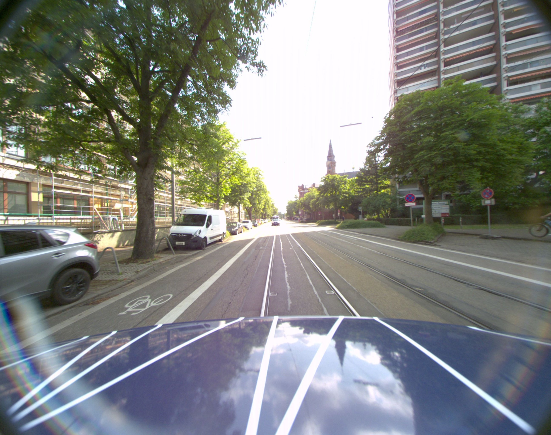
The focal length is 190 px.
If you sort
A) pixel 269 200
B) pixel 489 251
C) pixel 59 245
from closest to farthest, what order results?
pixel 59 245, pixel 489 251, pixel 269 200

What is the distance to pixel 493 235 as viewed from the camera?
42.2 feet

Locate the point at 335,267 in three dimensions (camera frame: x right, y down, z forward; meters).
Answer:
(2.05, 1.65, 6.68)

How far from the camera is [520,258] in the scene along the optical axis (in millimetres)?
7300

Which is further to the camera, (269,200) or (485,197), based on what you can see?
(269,200)

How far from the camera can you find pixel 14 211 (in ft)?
47.6

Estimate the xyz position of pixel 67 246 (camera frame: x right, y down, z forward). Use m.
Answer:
(-4.45, 0.56, 4.11)

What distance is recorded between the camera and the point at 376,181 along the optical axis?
3473cm

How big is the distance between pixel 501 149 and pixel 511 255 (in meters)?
5.60

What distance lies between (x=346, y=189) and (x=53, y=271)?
41.9 metres

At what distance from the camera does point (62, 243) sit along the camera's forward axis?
3.98m

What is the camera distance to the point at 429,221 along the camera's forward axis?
21088mm

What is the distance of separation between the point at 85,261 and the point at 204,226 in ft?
22.6

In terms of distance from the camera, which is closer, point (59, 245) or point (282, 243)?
point (59, 245)

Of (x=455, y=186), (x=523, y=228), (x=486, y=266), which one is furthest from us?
(x=523, y=228)

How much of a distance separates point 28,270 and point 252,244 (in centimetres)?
1011

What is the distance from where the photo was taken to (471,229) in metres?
17.6

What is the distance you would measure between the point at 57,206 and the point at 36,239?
18.7 meters

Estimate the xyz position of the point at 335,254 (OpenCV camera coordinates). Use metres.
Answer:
(2.73, 1.63, 9.01)

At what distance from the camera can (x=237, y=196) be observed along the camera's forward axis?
25.0 meters

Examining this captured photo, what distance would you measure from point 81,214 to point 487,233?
36729 mm

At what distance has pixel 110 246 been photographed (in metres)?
10.6

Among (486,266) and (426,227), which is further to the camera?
(426,227)
